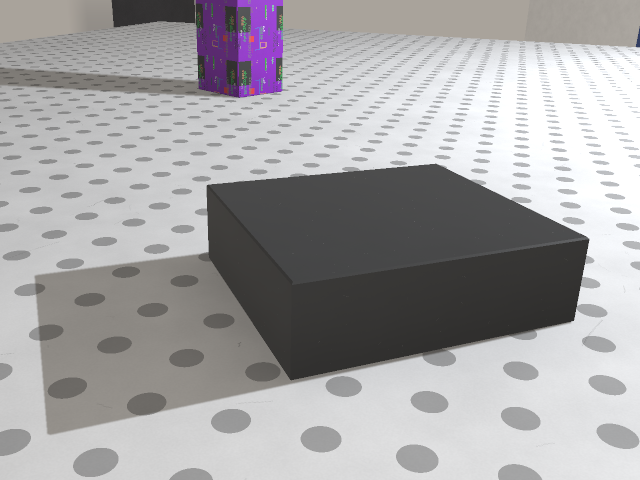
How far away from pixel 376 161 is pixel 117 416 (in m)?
0.355

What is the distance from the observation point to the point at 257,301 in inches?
11.04

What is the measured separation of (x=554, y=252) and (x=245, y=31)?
0.565 m

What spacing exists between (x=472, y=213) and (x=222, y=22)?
54.3 centimetres

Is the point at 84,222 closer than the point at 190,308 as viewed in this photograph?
No

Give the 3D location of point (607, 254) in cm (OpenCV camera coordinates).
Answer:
(15.9, 0.8, 37.7)

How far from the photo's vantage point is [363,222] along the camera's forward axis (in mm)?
296

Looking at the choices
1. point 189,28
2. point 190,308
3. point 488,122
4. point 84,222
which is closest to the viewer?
point 190,308

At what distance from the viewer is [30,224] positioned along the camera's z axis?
15.51 inches

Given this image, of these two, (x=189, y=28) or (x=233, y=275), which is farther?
(x=189, y=28)

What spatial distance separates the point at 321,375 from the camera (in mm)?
257

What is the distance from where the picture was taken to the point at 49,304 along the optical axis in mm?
304

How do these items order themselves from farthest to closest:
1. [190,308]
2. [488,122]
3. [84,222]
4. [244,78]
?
[244,78], [488,122], [84,222], [190,308]

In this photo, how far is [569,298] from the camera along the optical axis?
29.6 centimetres

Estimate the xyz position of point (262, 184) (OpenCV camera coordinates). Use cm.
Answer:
(-2.9, -2.8, 34.3)

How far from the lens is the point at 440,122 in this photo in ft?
2.261

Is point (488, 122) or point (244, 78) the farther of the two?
point (244, 78)

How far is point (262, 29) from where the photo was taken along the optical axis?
0.780 meters

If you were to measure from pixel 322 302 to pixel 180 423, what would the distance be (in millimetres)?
64

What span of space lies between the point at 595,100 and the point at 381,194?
608mm

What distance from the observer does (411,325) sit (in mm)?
266

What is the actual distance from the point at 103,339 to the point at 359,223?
0.383 feet

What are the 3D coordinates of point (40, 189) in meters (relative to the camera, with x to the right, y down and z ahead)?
(-0.186, -0.034, 0.454)
